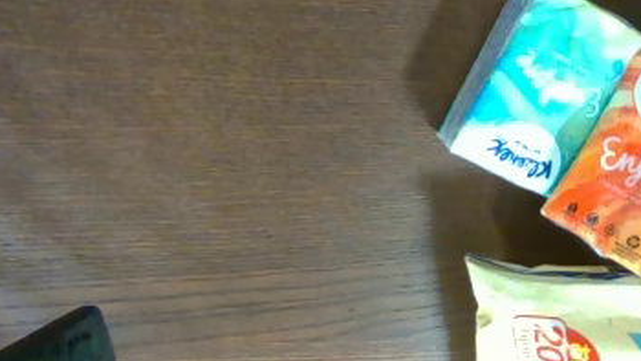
<question>What's the range from the camera to the point at <66, 143> (meters)?</question>
<answer>approx. 0.244 m</answer>
<question>am i right that the point at <625, 28> is further from camera than the point at <224, 233></question>
<answer>no</answer>
<question>Could you tell me how far apart the point at <625, 28> and the point at <193, 222> really are (meters)?</question>
<answer>approx. 0.189 m</answer>
<question>What's the distance from my viewpoint to the point at <193, 222> (meters)?</question>
<answer>approx. 0.256 m</answer>
<question>distance camera the point at <513, 123>
(in meters)</question>
<answer>approx. 0.218 m</answer>
<question>How much distance separates the camera from the point at <46, 299> (meters)?</question>
<answer>approx. 0.265 m</answer>
